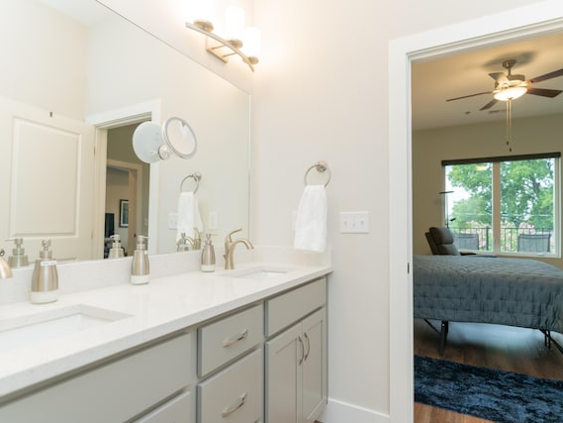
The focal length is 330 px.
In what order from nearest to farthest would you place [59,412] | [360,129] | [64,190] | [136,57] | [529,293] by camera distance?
[59,412] < [64,190] < [136,57] < [360,129] < [529,293]

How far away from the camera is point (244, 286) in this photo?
1.32 meters

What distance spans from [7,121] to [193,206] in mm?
872

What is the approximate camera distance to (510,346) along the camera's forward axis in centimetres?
296

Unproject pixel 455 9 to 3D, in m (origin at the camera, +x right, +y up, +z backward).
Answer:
(0.85, 0.99, -1.62)

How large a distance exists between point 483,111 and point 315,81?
3.93 metres

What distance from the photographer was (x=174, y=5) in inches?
64.3

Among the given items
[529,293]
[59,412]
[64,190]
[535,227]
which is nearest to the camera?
[59,412]

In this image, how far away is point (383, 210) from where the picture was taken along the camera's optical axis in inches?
69.1

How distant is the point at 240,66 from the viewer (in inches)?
82.9

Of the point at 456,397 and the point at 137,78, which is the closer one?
the point at 137,78

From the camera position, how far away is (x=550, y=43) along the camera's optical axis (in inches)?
113

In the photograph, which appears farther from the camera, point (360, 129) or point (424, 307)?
point (424, 307)

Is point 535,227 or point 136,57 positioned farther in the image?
point 535,227

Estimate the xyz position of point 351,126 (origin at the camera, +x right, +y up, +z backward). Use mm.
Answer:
(395, 480, -1861)

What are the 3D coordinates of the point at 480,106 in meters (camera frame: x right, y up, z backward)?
(2.73, 1.44, -4.56)

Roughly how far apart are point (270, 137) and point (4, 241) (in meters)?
1.49

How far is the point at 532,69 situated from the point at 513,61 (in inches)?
17.6

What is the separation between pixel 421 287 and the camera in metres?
2.81

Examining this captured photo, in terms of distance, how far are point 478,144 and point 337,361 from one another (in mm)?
5005

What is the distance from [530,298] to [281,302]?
2234 mm

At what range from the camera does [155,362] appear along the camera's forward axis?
829mm

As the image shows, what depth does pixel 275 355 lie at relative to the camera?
133 centimetres
